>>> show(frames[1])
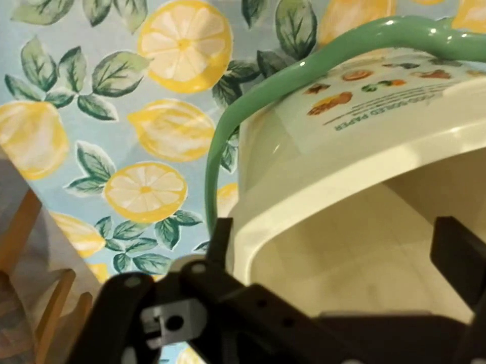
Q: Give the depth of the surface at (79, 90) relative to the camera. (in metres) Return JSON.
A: {"answer_m": 0.325}
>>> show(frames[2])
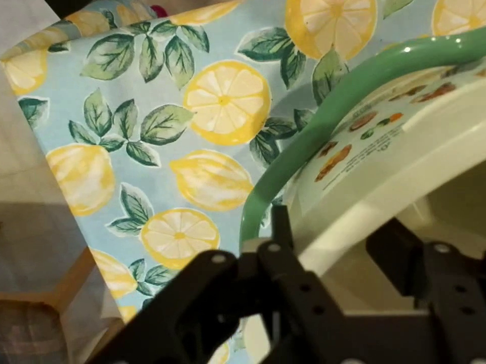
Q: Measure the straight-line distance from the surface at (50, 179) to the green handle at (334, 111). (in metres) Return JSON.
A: {"answer_m": 1.212}
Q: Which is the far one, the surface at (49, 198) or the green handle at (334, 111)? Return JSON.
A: {"answer": "surface at (49, 198)"}
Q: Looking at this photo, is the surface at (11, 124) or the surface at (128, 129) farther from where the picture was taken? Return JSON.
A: {"answer": "surface at (11, 124)"}
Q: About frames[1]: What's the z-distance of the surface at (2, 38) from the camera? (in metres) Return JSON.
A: {"answer_m": 0.296}
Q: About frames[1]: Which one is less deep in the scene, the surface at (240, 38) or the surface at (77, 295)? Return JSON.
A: {"answer": "surface at (240, 38)"}
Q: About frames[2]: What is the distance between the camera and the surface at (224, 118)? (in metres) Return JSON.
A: {"answer_m": 0.342}
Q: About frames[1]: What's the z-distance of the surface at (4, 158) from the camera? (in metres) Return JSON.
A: {"answer_m": 1.170}
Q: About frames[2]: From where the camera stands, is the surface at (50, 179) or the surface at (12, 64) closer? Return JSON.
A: {"answer": "surface at (12, 64)"}
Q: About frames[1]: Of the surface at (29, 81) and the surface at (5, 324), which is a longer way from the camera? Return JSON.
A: {"answer": "surface at (5, 324)"}
